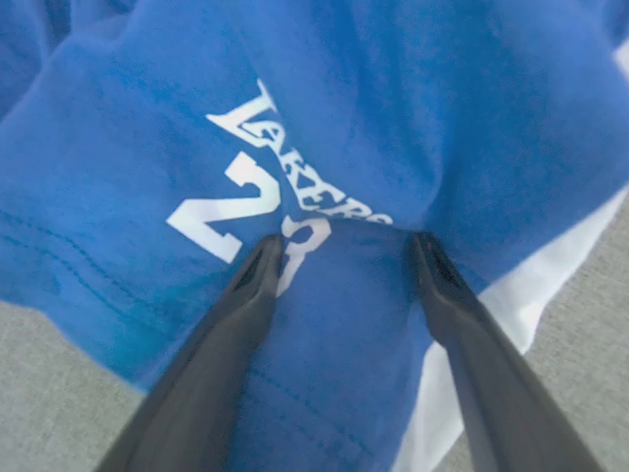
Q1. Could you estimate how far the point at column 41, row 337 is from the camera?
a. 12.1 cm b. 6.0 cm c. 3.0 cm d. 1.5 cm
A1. a. 12.1 cm

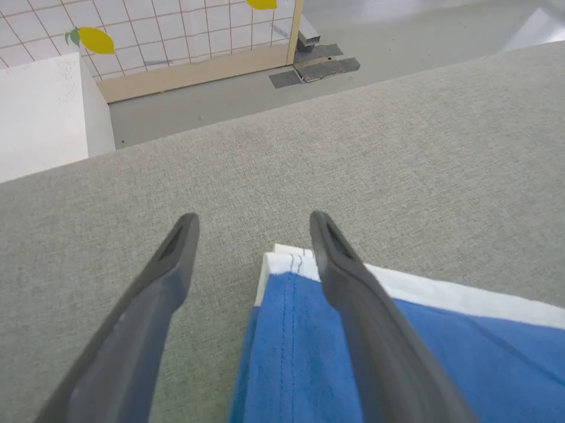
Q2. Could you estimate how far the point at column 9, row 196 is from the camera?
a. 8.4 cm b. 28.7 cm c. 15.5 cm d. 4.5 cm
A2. c. 15.5 cm

